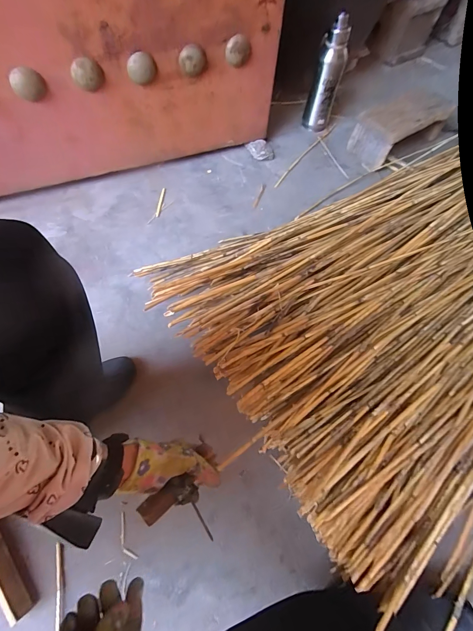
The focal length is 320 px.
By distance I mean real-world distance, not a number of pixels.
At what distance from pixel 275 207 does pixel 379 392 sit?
0.57 meters

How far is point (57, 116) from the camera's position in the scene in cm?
73.4

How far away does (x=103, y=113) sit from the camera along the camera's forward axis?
76.3cm

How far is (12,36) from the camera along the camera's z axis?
612 mm

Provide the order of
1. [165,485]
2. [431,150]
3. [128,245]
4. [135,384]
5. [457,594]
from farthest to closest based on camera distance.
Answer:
[431,150], [128,245], [135,384], [457,594], [165,485]

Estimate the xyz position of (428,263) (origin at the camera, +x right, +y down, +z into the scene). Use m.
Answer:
(0.424, -0.115, 0.706)

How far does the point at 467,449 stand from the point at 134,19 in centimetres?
104.3

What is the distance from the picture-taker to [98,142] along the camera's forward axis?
0.80m

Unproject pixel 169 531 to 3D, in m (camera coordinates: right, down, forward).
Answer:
(-0.117, 0.378, 0.559)

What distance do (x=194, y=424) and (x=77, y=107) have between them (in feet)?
2.48

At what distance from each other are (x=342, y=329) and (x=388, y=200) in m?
0.43

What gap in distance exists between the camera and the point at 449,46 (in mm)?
1332

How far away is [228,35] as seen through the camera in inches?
28.53

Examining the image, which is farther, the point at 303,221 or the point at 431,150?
the point at 431,150

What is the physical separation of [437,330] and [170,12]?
0.88 m

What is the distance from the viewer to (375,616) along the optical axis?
0.44 m

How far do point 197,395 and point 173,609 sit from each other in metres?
0.34

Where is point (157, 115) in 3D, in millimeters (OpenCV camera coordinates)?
(-201, -511, 817)

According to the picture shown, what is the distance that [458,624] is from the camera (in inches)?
18.40

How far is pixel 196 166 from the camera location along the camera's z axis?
38.48 inches

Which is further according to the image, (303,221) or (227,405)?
(303,221)

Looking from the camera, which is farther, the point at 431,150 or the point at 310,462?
the point at 431,150

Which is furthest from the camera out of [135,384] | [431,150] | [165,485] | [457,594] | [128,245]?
[431,150]
